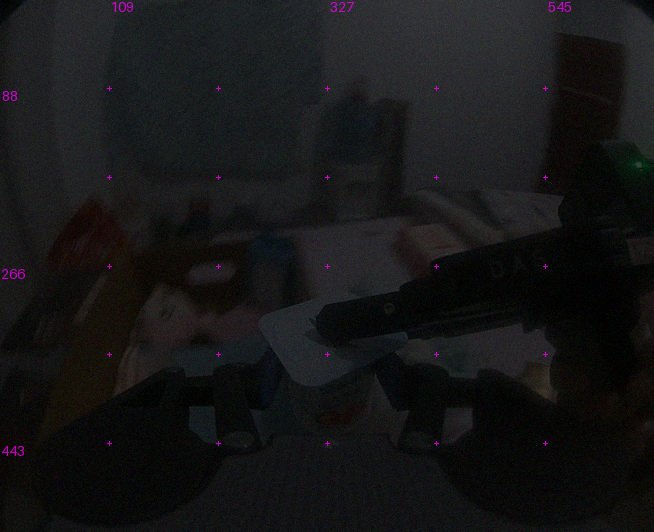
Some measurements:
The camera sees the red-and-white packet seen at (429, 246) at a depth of 60.8 cm.
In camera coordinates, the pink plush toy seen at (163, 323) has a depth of 37.7 cm.
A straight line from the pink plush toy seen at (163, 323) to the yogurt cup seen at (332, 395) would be 34.9 cm long.
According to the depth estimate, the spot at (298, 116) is 168.3 cm from the camera.
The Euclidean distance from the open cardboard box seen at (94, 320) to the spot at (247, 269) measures 24.3 cm.
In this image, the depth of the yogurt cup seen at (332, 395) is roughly 11.9 cm.
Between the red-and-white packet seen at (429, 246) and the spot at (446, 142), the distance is 178.3 cm.
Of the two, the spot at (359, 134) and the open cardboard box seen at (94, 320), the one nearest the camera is the open cardboard box seen at (94, 320).
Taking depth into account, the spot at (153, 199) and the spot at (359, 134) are 133.9 cm apart.
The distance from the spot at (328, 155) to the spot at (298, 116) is 32.3 cm.
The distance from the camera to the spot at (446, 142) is 199.4 cm.
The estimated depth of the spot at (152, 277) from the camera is 45.2 cm.
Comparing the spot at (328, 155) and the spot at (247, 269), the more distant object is the spot at (328, 155).
